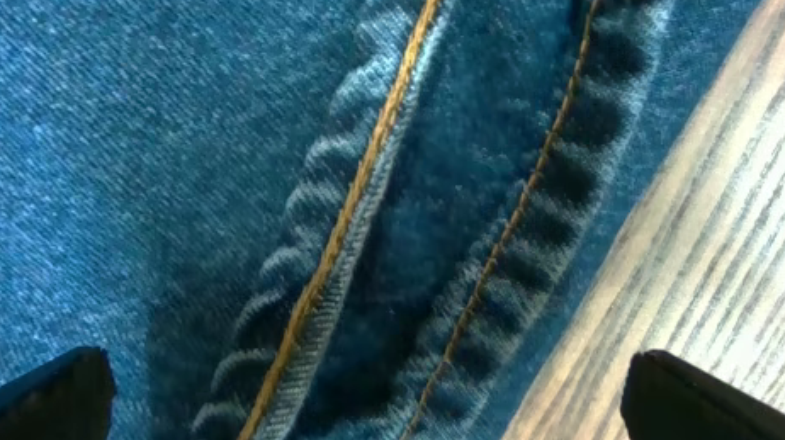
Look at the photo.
how far left-right is the blue garment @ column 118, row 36 relative to the hand
[1] 4 cm to the left
[2] 4 cm to the right
1

What is the remaining forward travel for the fingers to reach the blue garment?
[1] 1 cm
[2] 3 cm
2

quick one: wrist camera frame, up or down for the fingers to point at the blue garment
[1] down
[2] up
2

